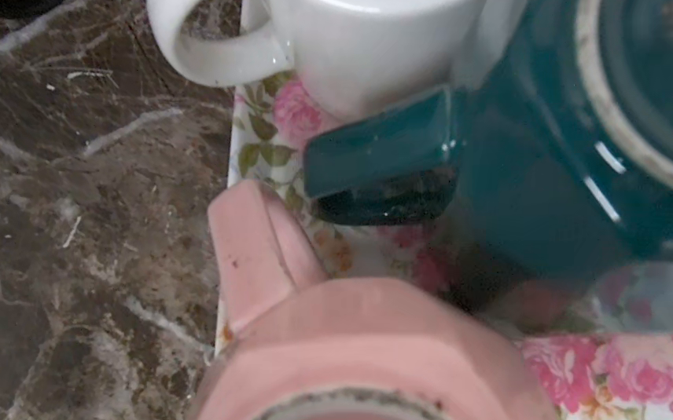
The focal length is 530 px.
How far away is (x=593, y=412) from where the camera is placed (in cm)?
16.6

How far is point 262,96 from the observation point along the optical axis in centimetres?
20.4

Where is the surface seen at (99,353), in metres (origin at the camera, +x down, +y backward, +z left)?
(0.051, -0.197, 0.087)

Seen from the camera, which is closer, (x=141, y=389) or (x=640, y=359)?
(x=640, y=359)

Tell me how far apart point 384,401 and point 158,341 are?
147 millimetres

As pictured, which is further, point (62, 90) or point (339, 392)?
point (62, 90)

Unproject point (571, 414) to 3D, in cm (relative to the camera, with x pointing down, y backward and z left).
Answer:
(6.5, -16.7, -8.0)

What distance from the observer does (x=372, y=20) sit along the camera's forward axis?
0.403ft

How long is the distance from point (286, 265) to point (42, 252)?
0.139m

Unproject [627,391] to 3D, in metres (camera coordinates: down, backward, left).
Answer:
(0.057, -0.166, -0.098)

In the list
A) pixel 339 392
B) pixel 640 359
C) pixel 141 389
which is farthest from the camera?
pixel 141 389

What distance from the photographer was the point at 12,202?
0.212 metres

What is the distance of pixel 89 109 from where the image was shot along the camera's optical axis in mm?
215

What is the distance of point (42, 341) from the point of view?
0.201 metres

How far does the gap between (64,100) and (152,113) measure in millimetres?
35

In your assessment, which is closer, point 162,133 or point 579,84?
point 579,84

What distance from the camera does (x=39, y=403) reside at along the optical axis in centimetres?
19.7

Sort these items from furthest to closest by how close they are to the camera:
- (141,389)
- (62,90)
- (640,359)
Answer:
(62,90)
(141,389)
(640,359)

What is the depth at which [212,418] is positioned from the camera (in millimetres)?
74

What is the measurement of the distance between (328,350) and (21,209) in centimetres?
18.1

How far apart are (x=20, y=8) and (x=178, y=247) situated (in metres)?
0.089

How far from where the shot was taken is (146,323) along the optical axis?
0.197 metres

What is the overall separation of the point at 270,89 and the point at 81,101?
74 millimetres
